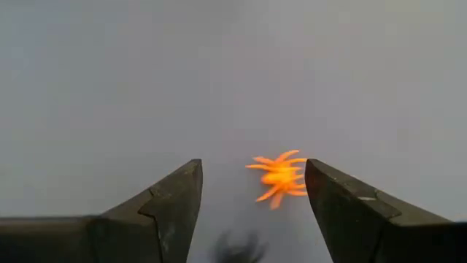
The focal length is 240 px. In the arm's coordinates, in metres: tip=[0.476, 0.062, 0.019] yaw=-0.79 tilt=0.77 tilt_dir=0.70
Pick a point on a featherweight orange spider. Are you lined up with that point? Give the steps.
Featherweight orange spider: pixel (281, 176)
Spot straight below the gripper: (248, 179)
Gap right in the image ≈ 0.018 m
Gap up in the image ≈ 0.001 m
Image right, in the arm's axes = (cos(yaw), sin(yaw)) = (cos(-0.79), sin(-0.79)) = (0.704, -0.710)
Image up, in the arm's axes = (-sin(yaw), cos(yaw)) = (0.710, 0.704)
Move = gap right × image right + gap up × image up = 0.018 × (0.704, -0.710) + 0.001 × (0.710, 0.704) = (0.013, -0.012) m
Target = tip + move = (0.476, 0.062) + (0.013, -0.012) = (0.489, 0.050) m
Length of the move = √(0.013² + (-0.012)²) = 0.018 m
Lined up (within 0.02 m)? 0.018 < 0.02, so yes
